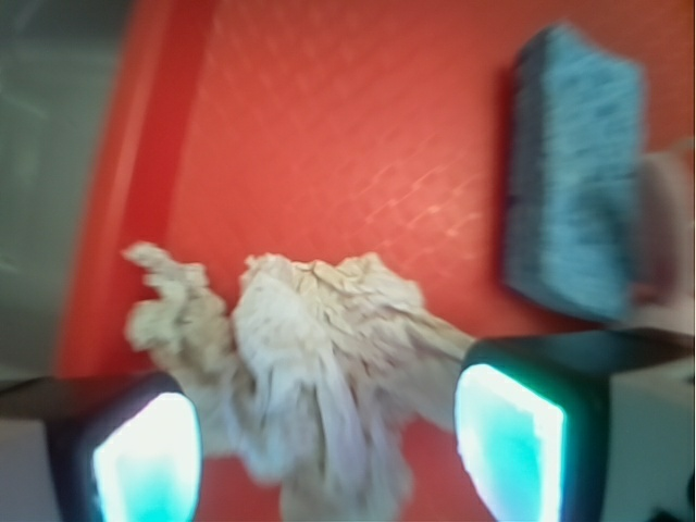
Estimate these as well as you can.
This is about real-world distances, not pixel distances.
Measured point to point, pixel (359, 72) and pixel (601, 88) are 6.9 cm apart.
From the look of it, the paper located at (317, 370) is 9.6 cm from the camera.
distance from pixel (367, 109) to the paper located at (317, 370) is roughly 7.9 cm
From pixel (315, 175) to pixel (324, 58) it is 3.8 cm.
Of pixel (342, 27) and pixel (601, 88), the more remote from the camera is pixel (342, 27).
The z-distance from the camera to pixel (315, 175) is 11.0 cm.
